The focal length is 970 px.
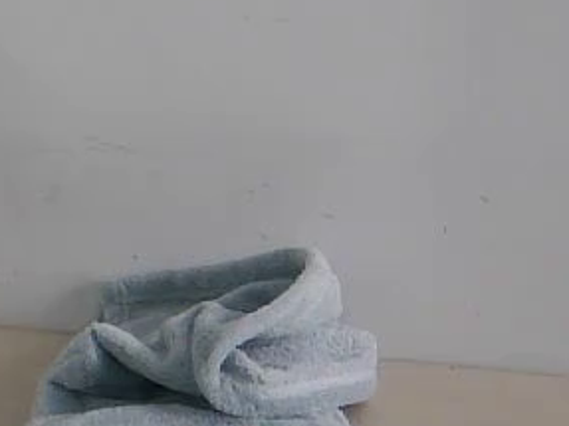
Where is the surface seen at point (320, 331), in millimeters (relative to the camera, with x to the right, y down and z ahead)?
(21, 72, 591)

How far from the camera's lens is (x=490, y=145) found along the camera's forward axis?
0.648m

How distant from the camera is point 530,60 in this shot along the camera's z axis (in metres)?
0.629

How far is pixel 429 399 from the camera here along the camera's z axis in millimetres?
625

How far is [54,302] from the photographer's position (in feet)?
2.391

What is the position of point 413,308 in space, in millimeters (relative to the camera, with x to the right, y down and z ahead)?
(90, 67, 690)

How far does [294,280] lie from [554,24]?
225 mm

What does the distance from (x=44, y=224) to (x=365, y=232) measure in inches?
9.19

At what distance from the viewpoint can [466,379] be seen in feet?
2.146

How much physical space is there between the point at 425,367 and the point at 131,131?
0.258 meters

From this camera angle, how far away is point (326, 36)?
0.633 metres

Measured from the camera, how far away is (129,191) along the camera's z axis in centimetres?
68.8

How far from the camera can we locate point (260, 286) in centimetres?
59.0

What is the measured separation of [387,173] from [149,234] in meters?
0.175

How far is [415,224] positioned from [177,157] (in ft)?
0.556

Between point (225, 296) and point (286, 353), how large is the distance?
5.7 centimetres

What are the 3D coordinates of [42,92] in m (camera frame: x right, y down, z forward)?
(-0.167, -0.083, 0.667)

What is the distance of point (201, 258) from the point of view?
700mm
